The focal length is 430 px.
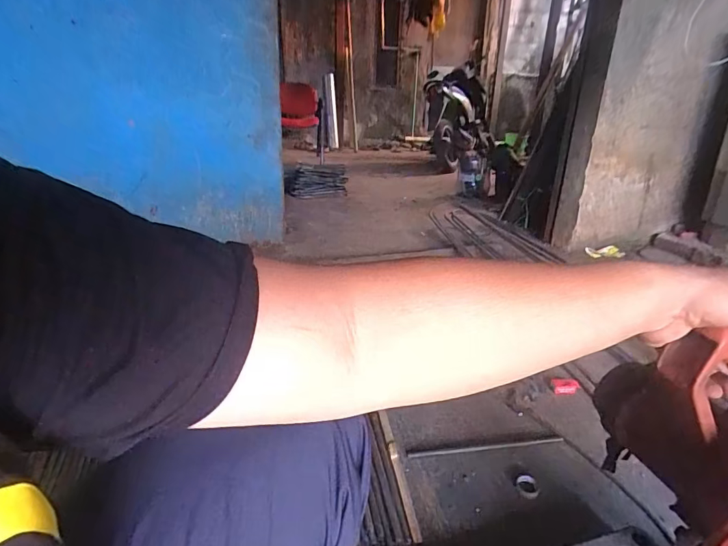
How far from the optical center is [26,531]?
0.532 feet

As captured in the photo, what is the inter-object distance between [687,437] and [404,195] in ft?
8.370

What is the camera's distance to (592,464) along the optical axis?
2.955ft

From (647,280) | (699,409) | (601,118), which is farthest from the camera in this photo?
(601,118)

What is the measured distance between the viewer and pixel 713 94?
172.6cm

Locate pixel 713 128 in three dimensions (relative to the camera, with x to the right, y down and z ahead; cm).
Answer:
(143.2, -59.0, 178.1)

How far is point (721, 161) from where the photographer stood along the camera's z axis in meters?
1.798

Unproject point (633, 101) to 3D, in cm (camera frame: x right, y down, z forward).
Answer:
(103.5, -65.9, 167.0)

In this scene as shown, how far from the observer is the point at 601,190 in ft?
5.951

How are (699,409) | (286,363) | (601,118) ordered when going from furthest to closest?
(601,118) > (699,409) > (286,363)

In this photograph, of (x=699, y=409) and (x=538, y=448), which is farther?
(x=538, y=448)

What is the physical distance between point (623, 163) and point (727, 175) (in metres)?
0.400

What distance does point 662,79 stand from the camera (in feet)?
5.465

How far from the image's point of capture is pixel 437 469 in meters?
0.869

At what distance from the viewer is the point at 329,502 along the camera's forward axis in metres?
0.355

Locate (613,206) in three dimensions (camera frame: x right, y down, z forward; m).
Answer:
(1.083, -0.287, 1.887)

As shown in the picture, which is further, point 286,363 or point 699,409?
point 699,409

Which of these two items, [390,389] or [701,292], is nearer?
[390,389]

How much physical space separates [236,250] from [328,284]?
5.5cm

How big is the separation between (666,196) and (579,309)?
2.080 metres

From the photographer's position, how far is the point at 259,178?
1.639 m

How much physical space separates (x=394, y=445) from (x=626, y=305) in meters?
0.700
